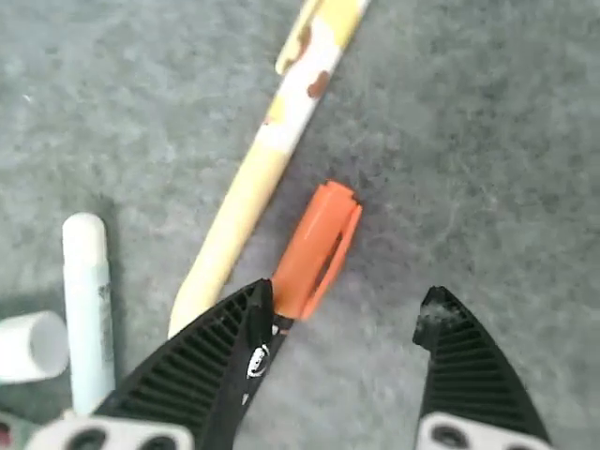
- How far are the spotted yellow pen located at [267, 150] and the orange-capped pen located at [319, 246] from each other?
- 3.2 cm
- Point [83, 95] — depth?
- Somewhere near 13.2 cm.
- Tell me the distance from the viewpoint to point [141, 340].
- Roughly 14.0 cm from the viewpoint.
